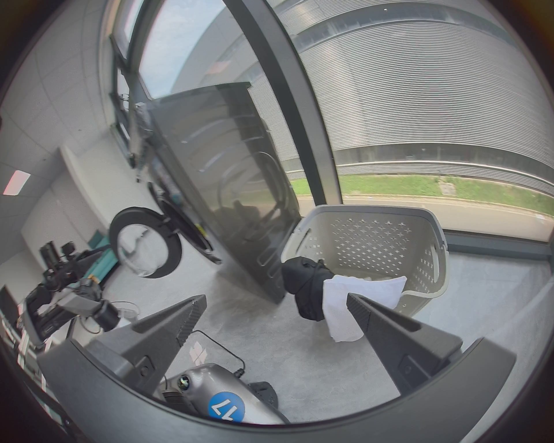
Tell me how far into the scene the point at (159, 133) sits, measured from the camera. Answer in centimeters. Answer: 26.7 centimeters
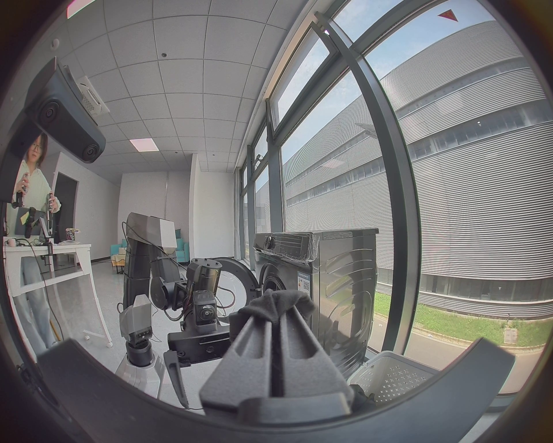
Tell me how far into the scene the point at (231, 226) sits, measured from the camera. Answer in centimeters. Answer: 515.6 centimeters
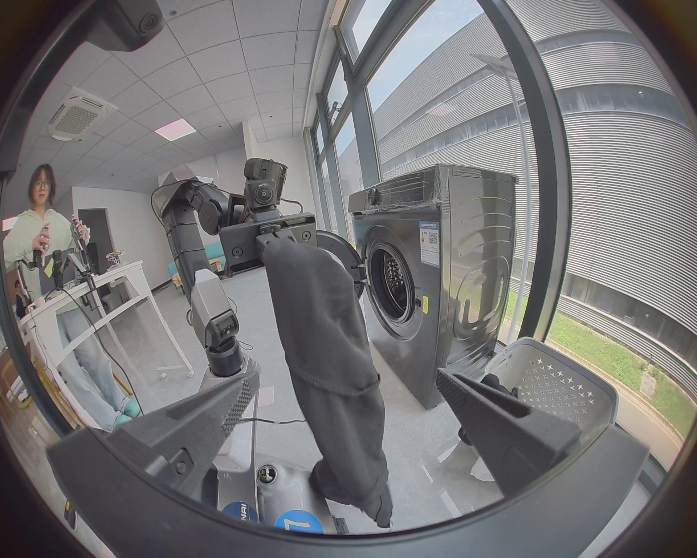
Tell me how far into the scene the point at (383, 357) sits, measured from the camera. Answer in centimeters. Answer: 99.6 centimeters
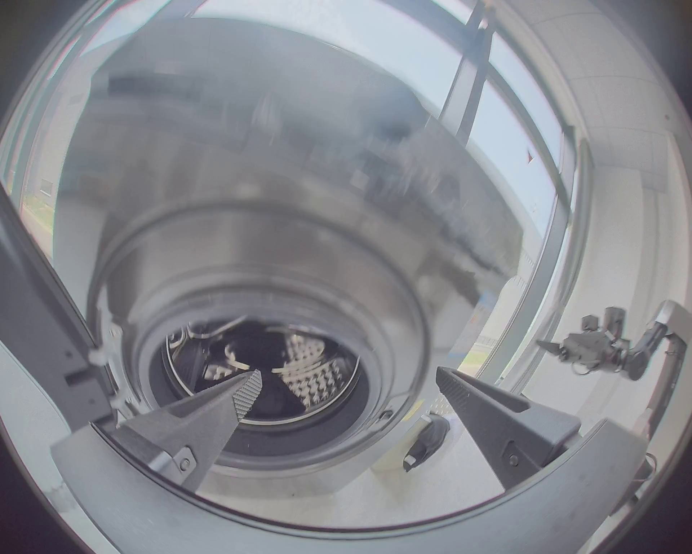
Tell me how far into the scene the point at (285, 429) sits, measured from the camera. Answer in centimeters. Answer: 29.4 centimeters
